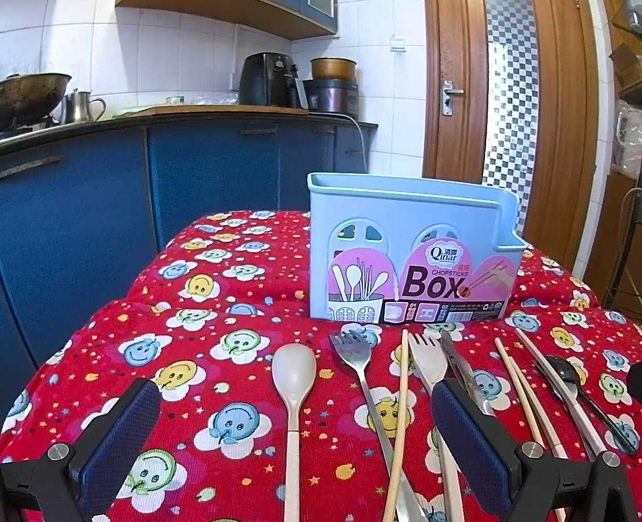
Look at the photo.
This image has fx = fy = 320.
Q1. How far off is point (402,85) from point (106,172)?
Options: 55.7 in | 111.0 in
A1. 55.7 in

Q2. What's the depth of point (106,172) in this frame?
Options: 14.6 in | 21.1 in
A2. 21.1 in

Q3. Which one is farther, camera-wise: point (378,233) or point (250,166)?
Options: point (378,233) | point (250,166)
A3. point (250,166)

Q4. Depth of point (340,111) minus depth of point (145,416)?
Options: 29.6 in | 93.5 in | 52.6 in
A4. 52.6 in

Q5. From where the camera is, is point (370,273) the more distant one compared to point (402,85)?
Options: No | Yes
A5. No

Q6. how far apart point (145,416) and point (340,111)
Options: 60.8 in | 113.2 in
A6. 60.8 in

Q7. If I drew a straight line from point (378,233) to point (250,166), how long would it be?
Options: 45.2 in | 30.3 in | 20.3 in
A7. 30.3 in

